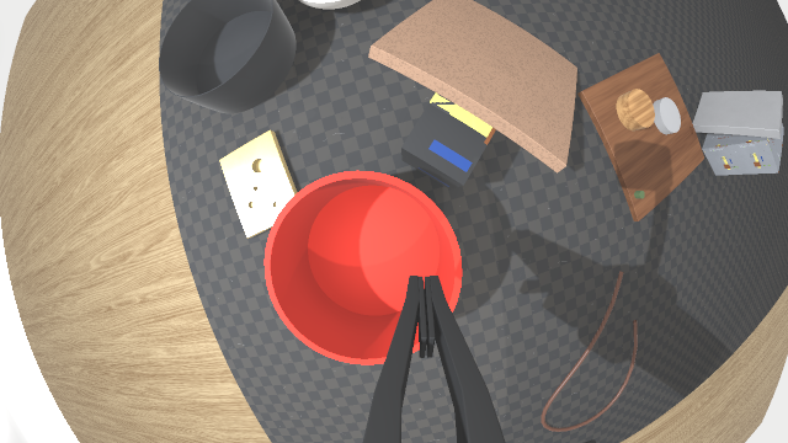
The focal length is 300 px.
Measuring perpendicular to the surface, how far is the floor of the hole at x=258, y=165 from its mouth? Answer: approximately 0.8 cm
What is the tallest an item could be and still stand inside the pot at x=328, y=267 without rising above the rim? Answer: approximately 8.1 cm
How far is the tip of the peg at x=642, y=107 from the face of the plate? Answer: approximately 2.2 cm
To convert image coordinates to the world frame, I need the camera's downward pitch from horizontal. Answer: approximately 85 degrees
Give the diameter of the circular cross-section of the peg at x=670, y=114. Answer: approximately 4.2 cm
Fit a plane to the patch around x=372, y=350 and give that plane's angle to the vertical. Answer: approximately 0 degrees
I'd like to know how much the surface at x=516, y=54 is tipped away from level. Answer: approximately 28 degrees
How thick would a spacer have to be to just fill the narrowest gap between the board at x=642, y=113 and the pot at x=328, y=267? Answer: approximately 19.7 cm
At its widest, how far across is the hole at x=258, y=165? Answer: approximately 1.4 cm
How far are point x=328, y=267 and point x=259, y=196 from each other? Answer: approximately 9.3 cm
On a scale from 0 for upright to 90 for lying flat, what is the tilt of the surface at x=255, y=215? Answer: approximately 90 degrees
